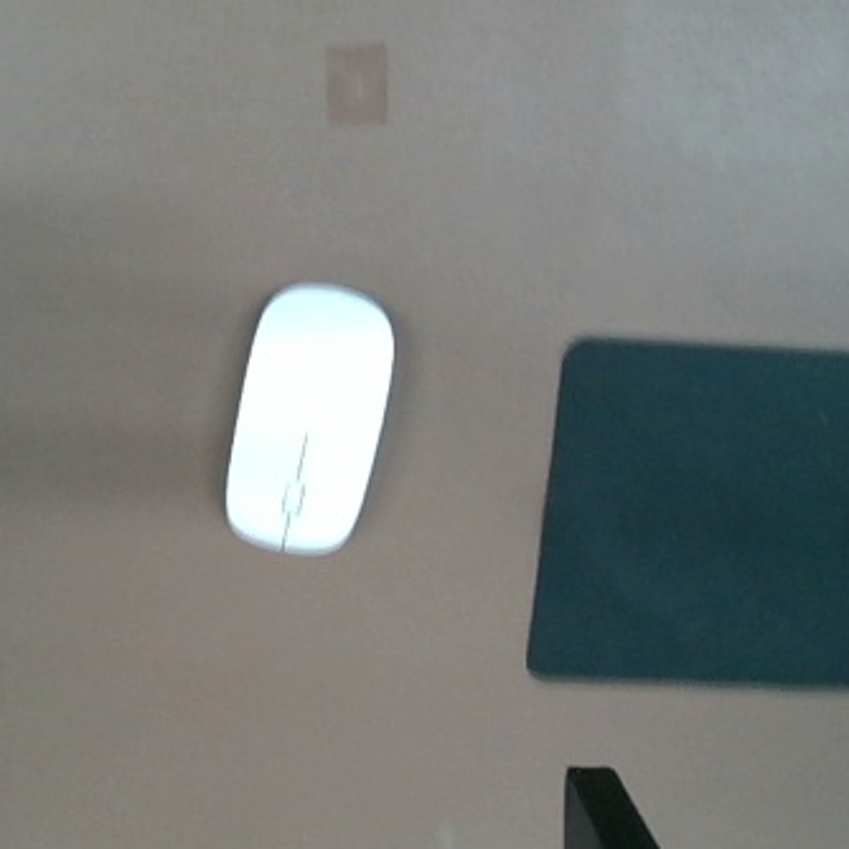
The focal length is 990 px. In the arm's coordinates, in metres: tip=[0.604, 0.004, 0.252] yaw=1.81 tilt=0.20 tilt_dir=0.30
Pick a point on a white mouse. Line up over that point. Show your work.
White mouse: pixel (324, 341)
Going straight down, the gripper lands at: (306, 396)
Gap right in the picture ≈ 0.008 m
Gap up in the picture ≈ 0.022 m
Picture right, in the arm's axes = (cos(yaw), sin(yaw)) = (cos(1.81), sin(1.81)) = (-0.237, 0.972)
Picture up, in the arm's axes = (-sin(yaw), cos(yaw)) = (-0.972, -0.237)
Move = gap right * picture right + gap up * picture up = 0.008 * (-0.237, 0.972) + 0.022 * (-0.972, -0.237) = (-0.023, 0.003) m
New position = tip + move = (0.604, 0.004) + (-0.023, 0.003) = (0.581, 0.007) m
Distance to move = sqrt((-0.023)^2 + 0.003^2) = 0.023 m
Already lined up (within 0.02 m)? 0.023 >= 0.02, so no
